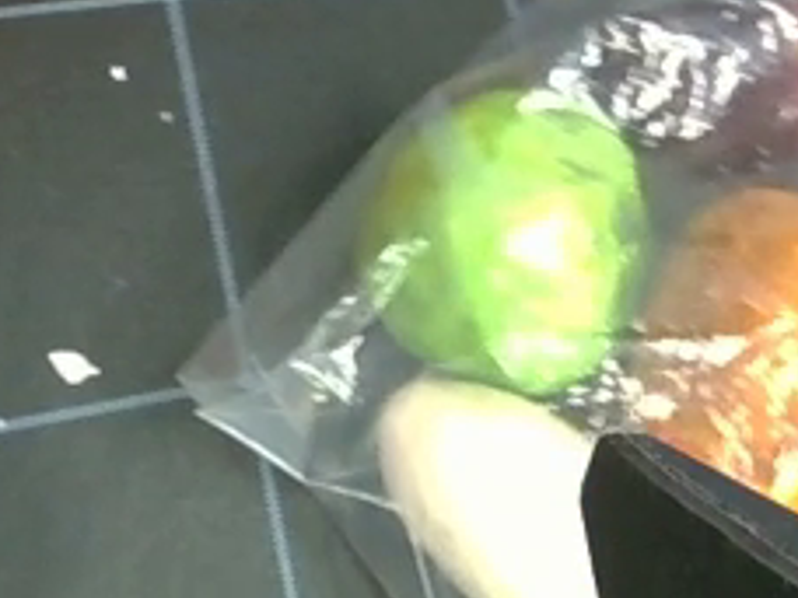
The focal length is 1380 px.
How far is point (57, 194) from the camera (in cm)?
36.1
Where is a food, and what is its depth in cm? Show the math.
Pixel: (505, 225)
Edge pixels: (459, 373), (552, 94)
Span in pixels = √((552 − 459)² + (373 − 94)²) = 294 px
Real span ≈ 7.1 cm
Depth = focal length × real span ÷ span in pixels = 1380 × 7.1 ÷ 294 = 33.3 cm
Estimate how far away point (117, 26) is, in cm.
37.4
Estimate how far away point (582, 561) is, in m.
0.332
